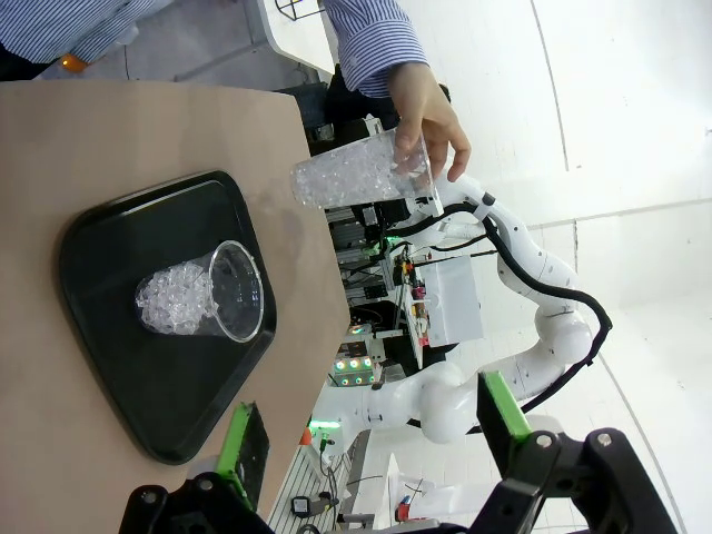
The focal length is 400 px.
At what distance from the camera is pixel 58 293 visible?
0.854ft

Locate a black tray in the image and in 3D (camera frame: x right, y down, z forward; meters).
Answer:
[106,249], at (-0.240, -0.036, 0.318)

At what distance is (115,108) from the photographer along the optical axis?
0.327m

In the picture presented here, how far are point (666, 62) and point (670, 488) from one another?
4.127 metres

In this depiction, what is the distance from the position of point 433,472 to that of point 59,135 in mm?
3241

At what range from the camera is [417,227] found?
80.2 cm

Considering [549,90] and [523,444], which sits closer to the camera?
[523,444]

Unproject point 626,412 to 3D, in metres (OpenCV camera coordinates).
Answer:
(2.213, 1.045, 2.784)

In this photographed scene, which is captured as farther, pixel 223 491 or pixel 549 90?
pixel 549 90

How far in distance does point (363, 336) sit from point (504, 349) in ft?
6.167

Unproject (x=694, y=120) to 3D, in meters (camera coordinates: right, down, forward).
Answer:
(3.717, -1.895, 3.120)

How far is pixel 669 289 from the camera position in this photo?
399.1 cm

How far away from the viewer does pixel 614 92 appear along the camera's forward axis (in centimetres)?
327.8

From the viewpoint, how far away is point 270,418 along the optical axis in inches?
23.17

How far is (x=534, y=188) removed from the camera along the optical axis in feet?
12.881

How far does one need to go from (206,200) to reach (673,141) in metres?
4.852

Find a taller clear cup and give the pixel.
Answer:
(353,176)

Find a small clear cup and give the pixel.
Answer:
(198,297)

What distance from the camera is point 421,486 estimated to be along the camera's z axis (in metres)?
1.300

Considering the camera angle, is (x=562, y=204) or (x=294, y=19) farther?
(x=562, y=204)
